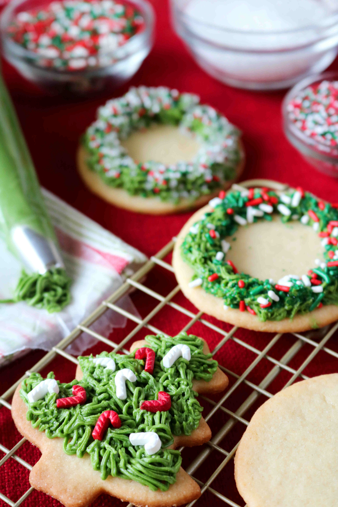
Prompt: What's the distance to the red candy cane sprinkle seen at 105,424 from the camera position?
Response: Depth: 252 millimetres.

Prompt: The red candy cane sprinkle seen at 105,424 — how wide is it in reality?
Response: Something like 8 millimetres.

Prompt: Teleop here, how wide is the wreath sugar cookie seen at 162,142 so I can set the jaws?
Response: About 78 millimetres, judging by the image.

Prompt: Could you tell me how far apart the metal piping tip seen at 36,250 and the red candy cane sprinkle seen at 105,424 really are?
Response: Roughly 93 millimetres.

Prompt: Checking: how far is the white candy cane sprinkle seen at 146,441 from my camera right now?
Response: Approximately 247 millimetres.

Prompt: please estimate depth for the metal piping tip
Response: The metal piping tip sits about 318 millimetres away.

